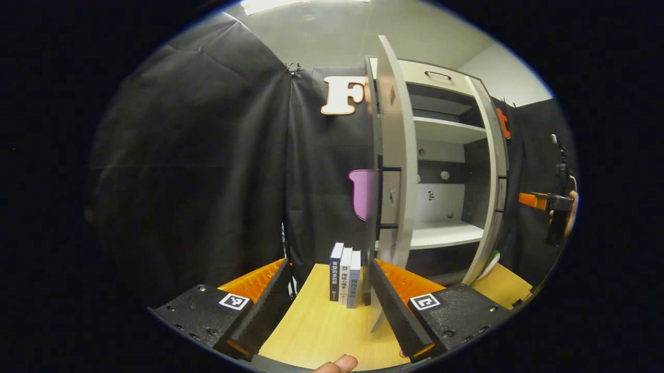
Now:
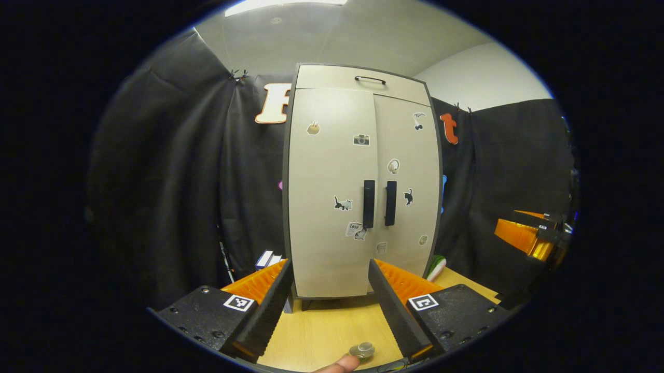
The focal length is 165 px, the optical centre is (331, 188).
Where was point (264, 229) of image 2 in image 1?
[331, 221]
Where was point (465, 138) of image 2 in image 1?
[515, 133]
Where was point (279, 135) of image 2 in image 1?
[347, 126]
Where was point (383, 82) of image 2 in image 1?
[449, 77]
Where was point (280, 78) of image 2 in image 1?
[338, 71]
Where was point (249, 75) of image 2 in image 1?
[304, 69]
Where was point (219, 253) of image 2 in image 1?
[281, 245]
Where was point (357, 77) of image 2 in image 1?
[426, 72]
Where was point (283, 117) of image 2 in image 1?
[350, 108]
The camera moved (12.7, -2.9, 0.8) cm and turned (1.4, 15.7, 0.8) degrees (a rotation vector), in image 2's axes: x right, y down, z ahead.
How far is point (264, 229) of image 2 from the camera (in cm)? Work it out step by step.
In image 1: (331, 221)
Lens distortion: too large to triangulate
Depth ≈ 79.7 cm
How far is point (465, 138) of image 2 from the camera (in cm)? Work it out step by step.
In image 1: (515, 133)
Lens distortion: too large to triangulate
Depth ≈ 77.8 cm
